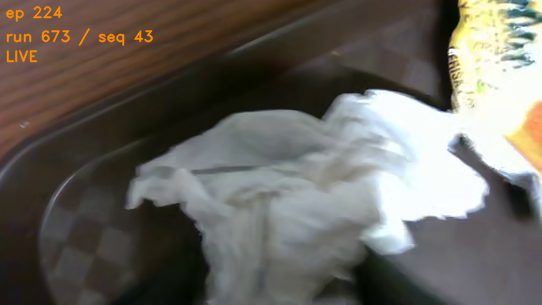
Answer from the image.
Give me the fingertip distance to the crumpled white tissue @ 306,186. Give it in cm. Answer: 3.0cm.
